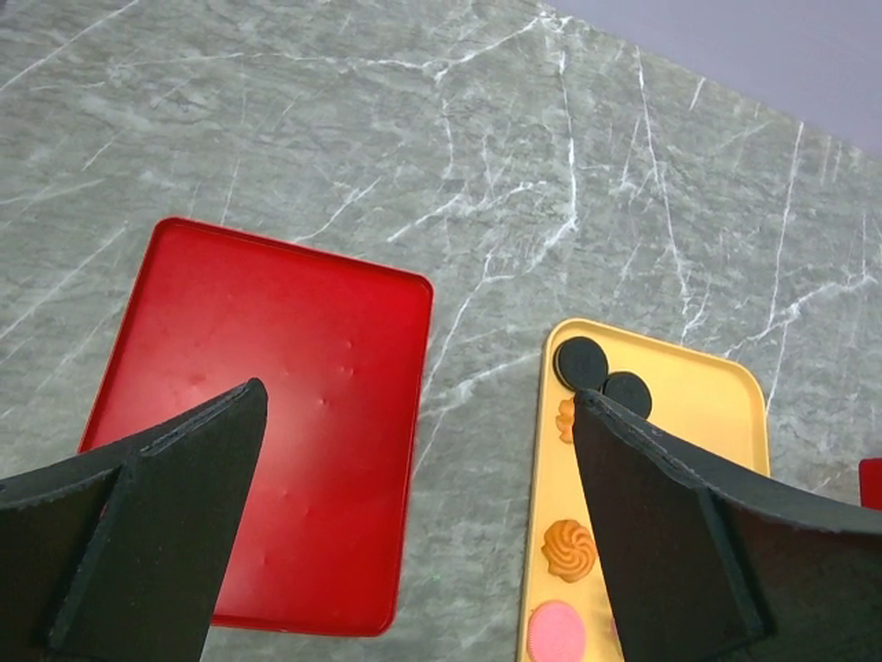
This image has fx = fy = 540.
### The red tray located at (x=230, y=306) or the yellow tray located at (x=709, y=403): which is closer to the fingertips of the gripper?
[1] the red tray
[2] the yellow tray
1

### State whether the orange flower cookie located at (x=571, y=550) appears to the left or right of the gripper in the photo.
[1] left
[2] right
2

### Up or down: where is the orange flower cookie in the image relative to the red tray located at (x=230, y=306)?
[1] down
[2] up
1

